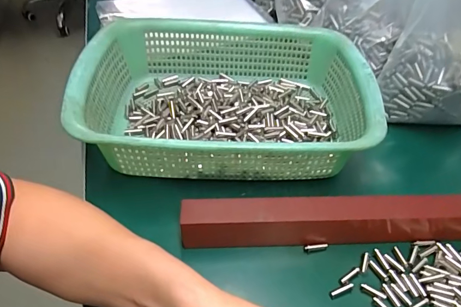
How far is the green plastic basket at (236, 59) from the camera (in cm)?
39.5
